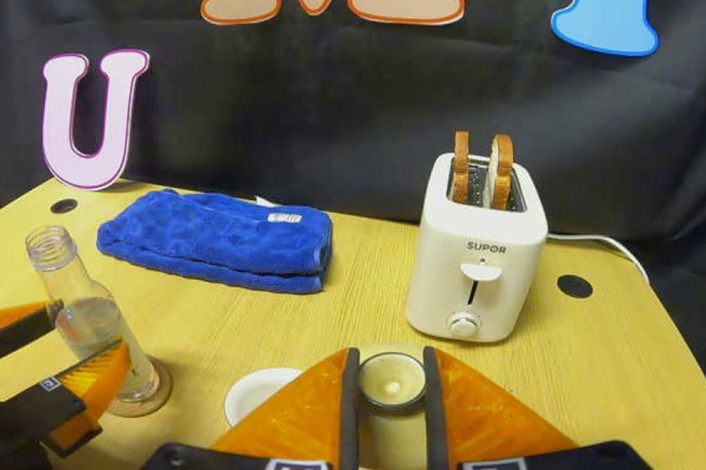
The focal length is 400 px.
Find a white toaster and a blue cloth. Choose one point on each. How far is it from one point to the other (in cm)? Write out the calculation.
White toaster: pixel (477, 250), depth ~ 35.3 cm
Blue cloth: pixel (228, 240), depth ~ 50.9 cm
Difference in the image plane ~ 30.4 cm
Depth difference = 50.9 - 35.3 = 15.6 cm
Straight-line distance = sqrt(difference in the image plane**2 + depth difference**2) = sqrt(30.4**2 + 15.6**2) = 34.2 cm
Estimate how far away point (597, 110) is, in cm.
51.9
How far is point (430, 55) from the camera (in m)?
0.544
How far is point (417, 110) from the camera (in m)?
0.587
